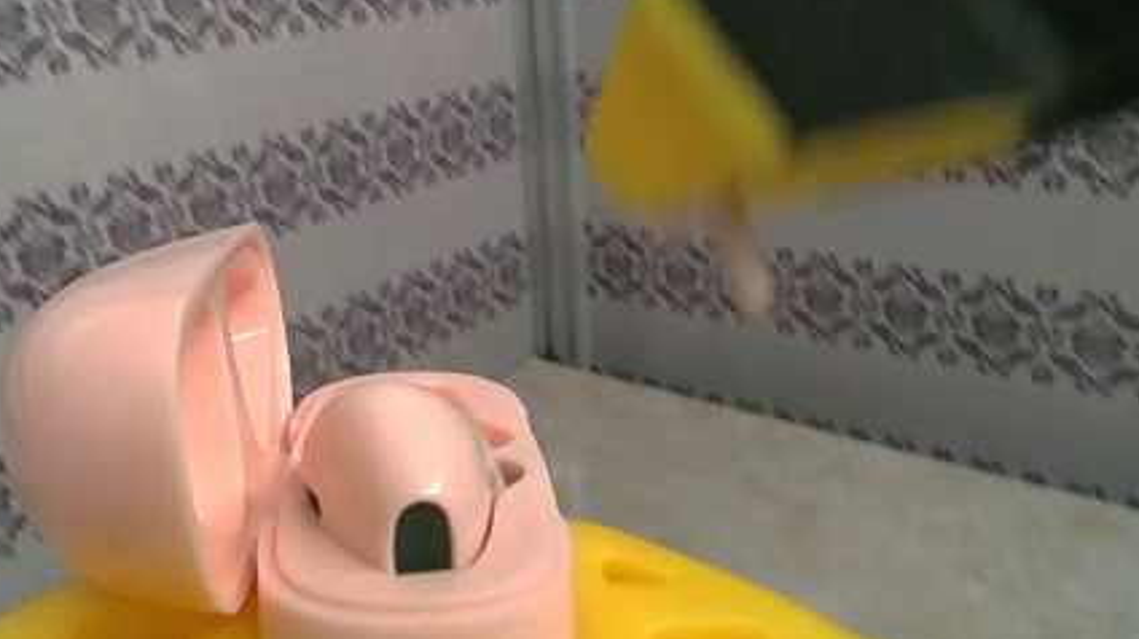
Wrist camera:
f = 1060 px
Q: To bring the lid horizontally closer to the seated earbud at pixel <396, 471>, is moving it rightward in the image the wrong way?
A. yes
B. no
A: B.
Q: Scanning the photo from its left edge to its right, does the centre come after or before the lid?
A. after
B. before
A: A.
